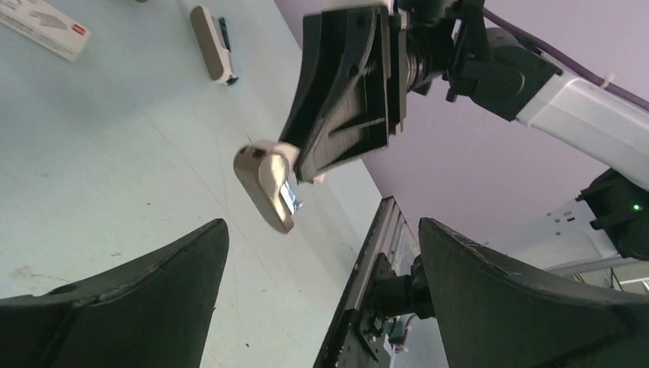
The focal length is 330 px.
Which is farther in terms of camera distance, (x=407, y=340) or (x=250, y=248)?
(x=407, y=340)

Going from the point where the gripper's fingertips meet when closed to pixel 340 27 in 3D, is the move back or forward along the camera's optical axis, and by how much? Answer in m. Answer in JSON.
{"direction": "forward", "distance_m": 0.094}

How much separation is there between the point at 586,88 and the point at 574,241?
191 millimetres

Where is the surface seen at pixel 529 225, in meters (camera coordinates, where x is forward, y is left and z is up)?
(0.437, -0.272, -0.053)

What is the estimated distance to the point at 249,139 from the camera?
44.8 cm

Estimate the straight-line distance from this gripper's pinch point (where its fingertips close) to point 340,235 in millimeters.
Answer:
413

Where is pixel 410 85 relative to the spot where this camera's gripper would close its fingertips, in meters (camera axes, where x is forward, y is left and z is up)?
(0.122, -0.071, 0.100)

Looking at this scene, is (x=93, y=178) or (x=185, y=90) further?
(x=185, y=90)

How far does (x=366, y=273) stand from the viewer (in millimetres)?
574

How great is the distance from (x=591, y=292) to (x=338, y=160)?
0.596ft

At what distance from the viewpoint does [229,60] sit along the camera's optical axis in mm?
429

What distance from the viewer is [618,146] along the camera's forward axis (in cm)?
31.1

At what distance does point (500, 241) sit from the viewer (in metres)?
0.454

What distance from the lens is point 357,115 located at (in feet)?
0.793

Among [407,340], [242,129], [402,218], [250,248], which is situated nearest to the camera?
[250,248]

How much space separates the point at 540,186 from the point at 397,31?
644 millimetres

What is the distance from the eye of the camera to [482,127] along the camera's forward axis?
0.694 m

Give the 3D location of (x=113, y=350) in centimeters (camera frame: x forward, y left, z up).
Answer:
(6.9, 4.5, -3.5)

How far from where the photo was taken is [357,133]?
9.75 inches

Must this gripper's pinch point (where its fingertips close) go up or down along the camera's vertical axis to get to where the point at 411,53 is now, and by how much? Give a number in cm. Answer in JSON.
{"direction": "up", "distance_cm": 12.3}

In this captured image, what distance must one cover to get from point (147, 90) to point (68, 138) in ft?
0.334

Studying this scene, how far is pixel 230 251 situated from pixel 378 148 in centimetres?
20.3

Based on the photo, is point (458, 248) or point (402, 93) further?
point (402, 93)

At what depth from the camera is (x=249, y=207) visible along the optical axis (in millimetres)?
403

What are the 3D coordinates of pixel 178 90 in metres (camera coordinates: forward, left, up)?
(0.373, 0.168, 0.107)

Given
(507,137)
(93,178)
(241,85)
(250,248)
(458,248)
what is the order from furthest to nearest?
1. (507,137)
2. (241,85)
3. (250,248)
4. (93,178)
5. (458,248)

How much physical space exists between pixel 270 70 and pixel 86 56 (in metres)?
0.301
